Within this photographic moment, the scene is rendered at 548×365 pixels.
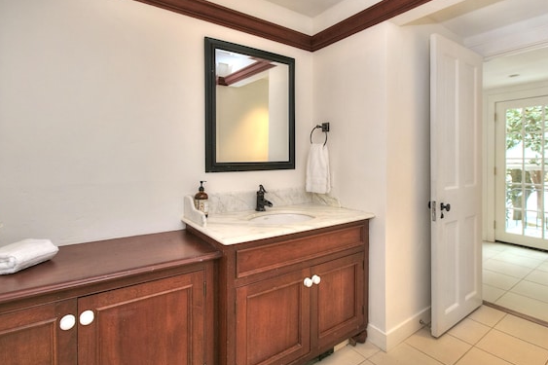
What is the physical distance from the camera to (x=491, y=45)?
2430 millimetres

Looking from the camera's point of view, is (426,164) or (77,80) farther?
(426,164)

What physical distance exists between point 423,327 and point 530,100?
3.55 meters

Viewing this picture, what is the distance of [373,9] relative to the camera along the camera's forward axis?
197 cm

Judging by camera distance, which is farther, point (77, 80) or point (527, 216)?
point (527, 216)

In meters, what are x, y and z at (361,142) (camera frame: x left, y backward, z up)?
(-0.60, -2.10, 0.27)

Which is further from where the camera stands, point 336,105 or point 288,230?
point 336,105

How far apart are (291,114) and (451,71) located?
1.18 m

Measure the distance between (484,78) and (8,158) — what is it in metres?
4.58

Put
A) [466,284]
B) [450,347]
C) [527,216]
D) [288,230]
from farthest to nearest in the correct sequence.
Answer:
1. [527,216]
2. [466,284]
3. [450,347]
4. [288,230]

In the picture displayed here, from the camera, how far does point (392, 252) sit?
202 cm

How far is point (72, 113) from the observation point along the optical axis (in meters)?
1.63

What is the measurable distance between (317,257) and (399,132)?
0.99 meters

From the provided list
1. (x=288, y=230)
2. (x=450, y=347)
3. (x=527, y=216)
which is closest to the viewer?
(x=288, y=230)

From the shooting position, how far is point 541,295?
269 centimetres

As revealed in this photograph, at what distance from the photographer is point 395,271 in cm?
204

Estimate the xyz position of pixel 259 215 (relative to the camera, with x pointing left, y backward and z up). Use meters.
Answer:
(0.09, -2.07, -0.22)

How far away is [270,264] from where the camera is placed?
1.60 metres

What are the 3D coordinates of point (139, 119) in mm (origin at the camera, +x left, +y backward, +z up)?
(762, -1806, 360)

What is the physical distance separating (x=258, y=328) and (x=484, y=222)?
431cm

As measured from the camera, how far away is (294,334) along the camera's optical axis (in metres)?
1.71

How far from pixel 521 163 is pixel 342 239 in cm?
370

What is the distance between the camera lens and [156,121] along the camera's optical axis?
1.85 m
